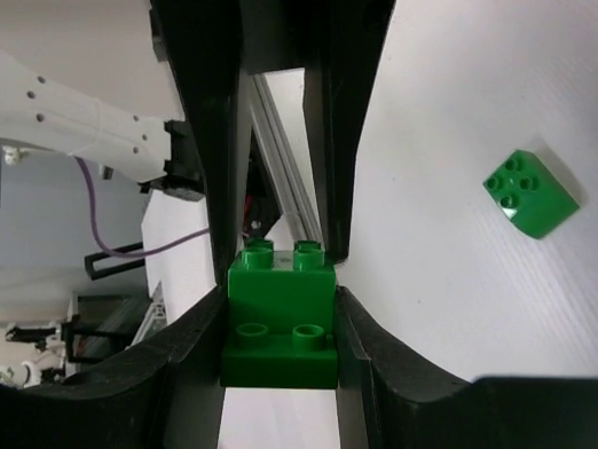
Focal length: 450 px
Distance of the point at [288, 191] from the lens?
547 mm.

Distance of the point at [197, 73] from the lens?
115 mm.

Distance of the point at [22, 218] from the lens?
2419 mm.

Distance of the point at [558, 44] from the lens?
280 mm.

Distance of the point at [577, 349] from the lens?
259 mm.

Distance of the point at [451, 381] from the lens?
70 mm.

